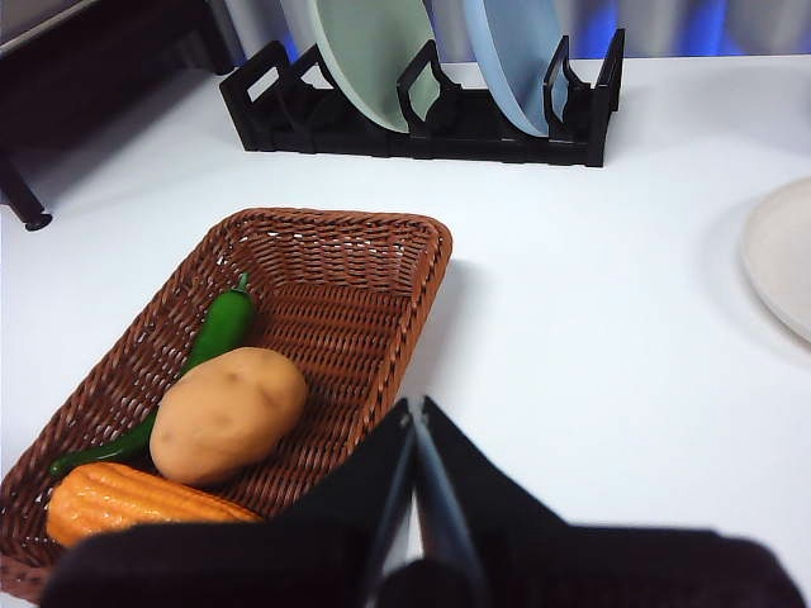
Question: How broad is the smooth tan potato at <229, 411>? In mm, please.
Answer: Just about 63 mm.

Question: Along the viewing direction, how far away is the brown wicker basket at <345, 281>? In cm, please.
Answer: The camera is 45.1 cm from the brown wicker basket at <345, 281>.

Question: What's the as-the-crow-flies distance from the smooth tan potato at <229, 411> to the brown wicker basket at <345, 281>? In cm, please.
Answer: approx 16.8 cm

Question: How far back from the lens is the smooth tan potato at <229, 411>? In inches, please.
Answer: The camera is 12.1 in from the smooth tan potato at <229, 411>.

